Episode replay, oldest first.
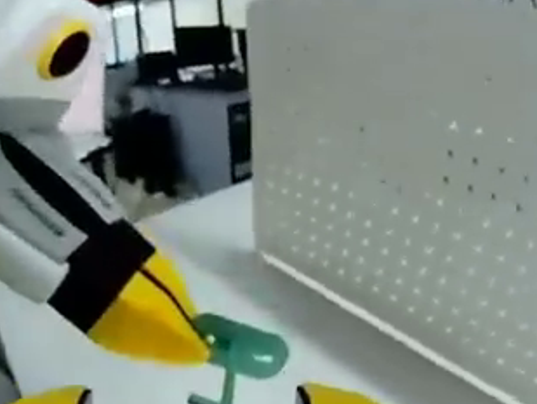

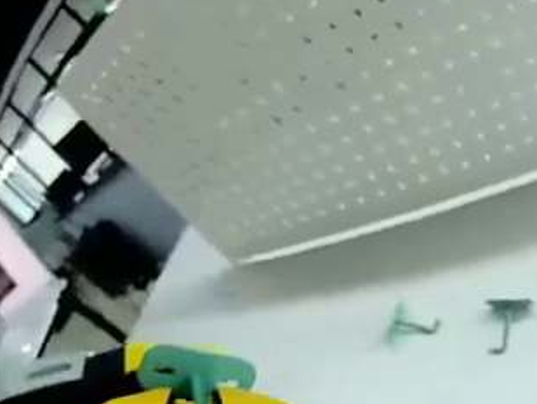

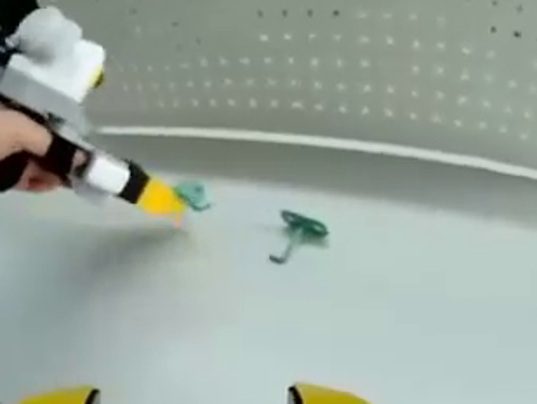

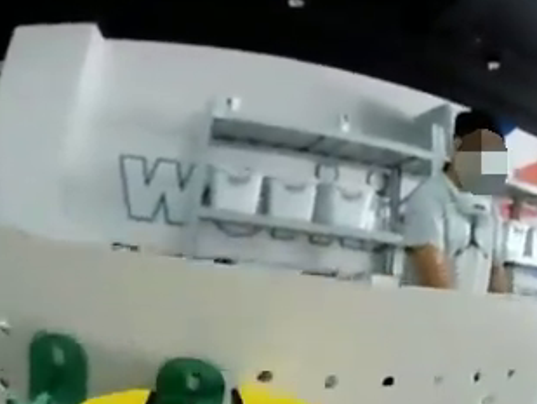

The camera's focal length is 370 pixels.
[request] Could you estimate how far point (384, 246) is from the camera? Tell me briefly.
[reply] Maybe 243.6 cm.
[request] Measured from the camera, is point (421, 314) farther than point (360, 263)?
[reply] No
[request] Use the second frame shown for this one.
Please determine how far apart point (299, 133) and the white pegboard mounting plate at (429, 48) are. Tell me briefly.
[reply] I get 15.9 cm.
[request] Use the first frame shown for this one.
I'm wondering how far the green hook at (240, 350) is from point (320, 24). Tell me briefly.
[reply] About 34.6 cm apart.
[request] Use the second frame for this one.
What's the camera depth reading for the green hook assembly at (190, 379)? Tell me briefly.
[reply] 11.4 cm, roughly.
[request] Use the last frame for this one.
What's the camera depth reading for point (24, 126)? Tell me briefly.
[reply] It's roughly 219.6 cm from the lens.
